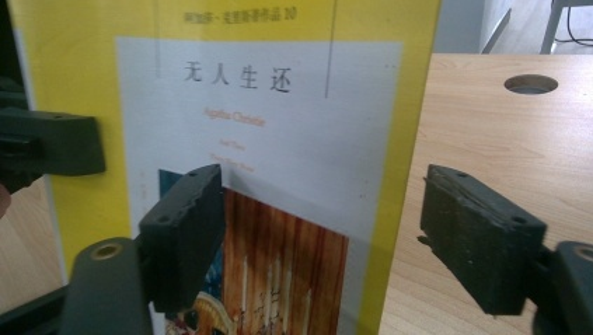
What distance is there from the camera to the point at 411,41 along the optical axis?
0.247 ft

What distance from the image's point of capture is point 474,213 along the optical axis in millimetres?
71

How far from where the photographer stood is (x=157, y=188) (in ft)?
0.41

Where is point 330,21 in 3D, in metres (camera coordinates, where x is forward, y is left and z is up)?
(0.083, -0.009, 0.040)

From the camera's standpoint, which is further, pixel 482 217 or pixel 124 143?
pixel 124 143

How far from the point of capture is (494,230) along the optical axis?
0.213 feet

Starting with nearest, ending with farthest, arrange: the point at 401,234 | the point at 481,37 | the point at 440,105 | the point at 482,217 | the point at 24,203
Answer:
the point at 482,217 < the point at 401,234 < the point at 440,105 < the point at 24,203 < the point at 481,37

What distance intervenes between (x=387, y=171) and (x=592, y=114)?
33.0 centimetres

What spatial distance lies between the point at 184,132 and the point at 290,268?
0.207ft

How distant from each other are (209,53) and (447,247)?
94 mm

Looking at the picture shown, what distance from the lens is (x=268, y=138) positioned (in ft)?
0.32

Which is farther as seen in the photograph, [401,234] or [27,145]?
[401,234]

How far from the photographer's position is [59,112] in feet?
0.42

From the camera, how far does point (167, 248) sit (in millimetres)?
68

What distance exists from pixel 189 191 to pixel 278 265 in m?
0.05

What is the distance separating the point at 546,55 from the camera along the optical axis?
1.282ft

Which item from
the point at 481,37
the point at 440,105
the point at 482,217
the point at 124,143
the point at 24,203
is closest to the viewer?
the point at 482,217

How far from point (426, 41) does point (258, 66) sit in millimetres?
48

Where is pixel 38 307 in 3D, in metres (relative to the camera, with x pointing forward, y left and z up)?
(0.259, 0.220, -0.120)

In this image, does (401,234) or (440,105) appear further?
(440,105)

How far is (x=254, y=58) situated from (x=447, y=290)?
0.618 ft

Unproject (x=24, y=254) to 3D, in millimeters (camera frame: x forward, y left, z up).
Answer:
(326, 292, -94)

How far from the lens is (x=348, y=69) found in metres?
0.08
